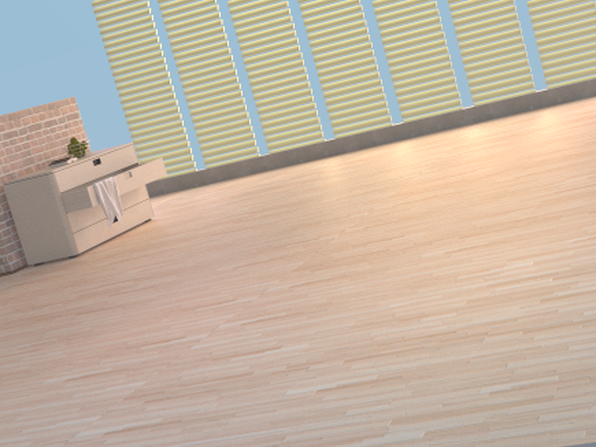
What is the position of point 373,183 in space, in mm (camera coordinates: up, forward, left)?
(270, 8113, -505)

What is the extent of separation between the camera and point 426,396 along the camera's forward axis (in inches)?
132

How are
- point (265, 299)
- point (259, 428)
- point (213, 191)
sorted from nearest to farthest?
point (259, 428), point (265, 299), point (213, 191)

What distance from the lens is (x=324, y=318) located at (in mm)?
4630

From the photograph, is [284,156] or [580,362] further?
[284,156]

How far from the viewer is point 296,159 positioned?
10751mm

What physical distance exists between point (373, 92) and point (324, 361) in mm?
6576

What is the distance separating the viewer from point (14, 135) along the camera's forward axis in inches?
349

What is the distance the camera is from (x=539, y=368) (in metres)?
3.32

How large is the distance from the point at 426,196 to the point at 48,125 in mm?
3560

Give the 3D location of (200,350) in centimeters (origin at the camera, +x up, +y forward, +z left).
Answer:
(-48, 468, 37)

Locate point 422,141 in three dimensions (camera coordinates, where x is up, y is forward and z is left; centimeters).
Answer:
(66, 978, -101)

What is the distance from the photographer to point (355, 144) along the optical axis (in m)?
10.5

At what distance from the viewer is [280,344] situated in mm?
4419

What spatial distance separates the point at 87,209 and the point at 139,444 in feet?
16.9

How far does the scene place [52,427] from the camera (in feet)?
13.7

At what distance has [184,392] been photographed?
13.6ft

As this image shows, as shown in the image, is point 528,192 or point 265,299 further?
point 528,192

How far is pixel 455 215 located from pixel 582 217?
3.24 feet

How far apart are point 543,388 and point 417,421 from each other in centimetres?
34

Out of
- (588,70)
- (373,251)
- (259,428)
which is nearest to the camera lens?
(259,428)

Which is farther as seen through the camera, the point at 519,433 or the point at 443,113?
the point at 443,113

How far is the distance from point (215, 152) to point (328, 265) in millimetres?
5498
